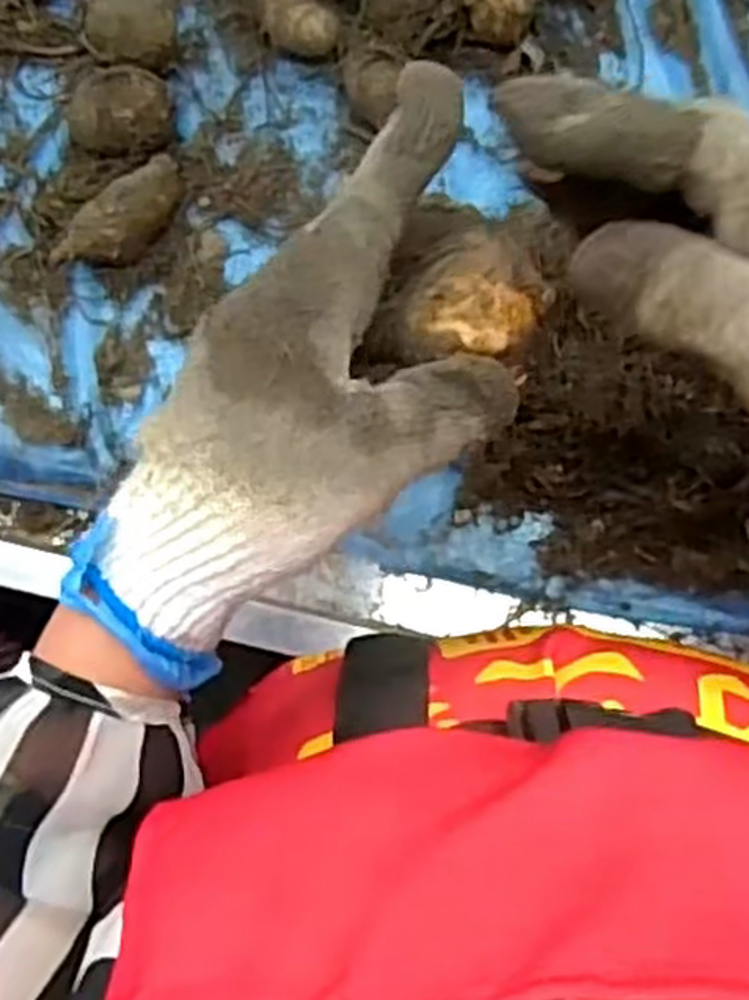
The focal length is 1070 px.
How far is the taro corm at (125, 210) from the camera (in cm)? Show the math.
Endpoints: (61, 262), (169, 154)
Real size ≈ 7.3 cm
Size in pixels = √((169 − 61)² + (262 − 154)²) = 153 px
Distance from the camera = focal length × real size / size in pixels = 1070 × 7.3 / 153 = 51.1 cm
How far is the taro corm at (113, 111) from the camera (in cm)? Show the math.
Endpoints: (65, 115), (173, 115)
Real size ≈ 5.2 cm
Size in pixels = 173 − 65 = 108 px
Distance from the camera = focal length × real size / size in pixels = 1070 × 5.2 / 108 = 51.5 cm
